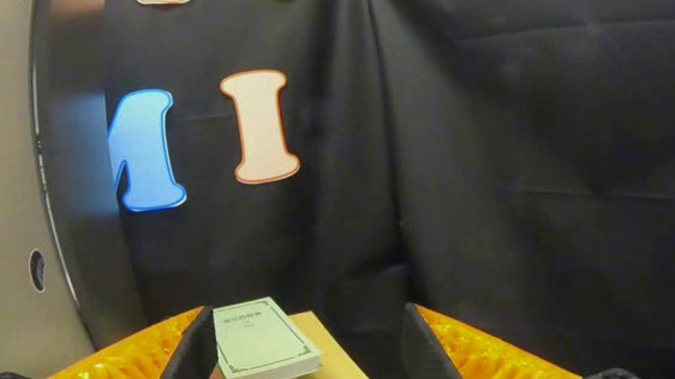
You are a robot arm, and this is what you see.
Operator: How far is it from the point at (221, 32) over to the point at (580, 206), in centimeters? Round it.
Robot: 87
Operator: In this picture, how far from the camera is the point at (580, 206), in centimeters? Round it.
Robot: 59
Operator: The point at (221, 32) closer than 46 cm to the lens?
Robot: Nope.
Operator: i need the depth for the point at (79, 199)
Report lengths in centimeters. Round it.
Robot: 38
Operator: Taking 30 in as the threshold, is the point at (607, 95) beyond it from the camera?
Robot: Nope.
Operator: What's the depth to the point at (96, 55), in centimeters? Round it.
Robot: 49
